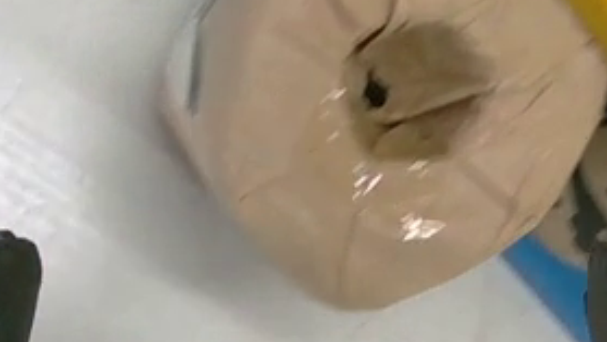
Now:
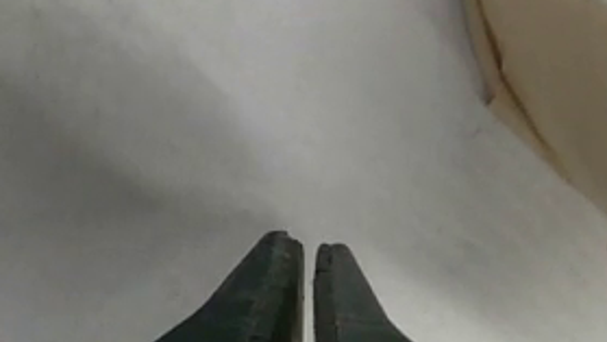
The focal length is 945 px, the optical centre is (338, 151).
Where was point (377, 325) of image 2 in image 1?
on the gripper
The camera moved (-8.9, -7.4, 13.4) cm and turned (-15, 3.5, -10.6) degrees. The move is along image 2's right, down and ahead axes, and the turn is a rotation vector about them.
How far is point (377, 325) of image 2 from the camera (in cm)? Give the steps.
Match in image 1: it moves with the camera, so can't triangulate
Depth ≈ 10.4 cm
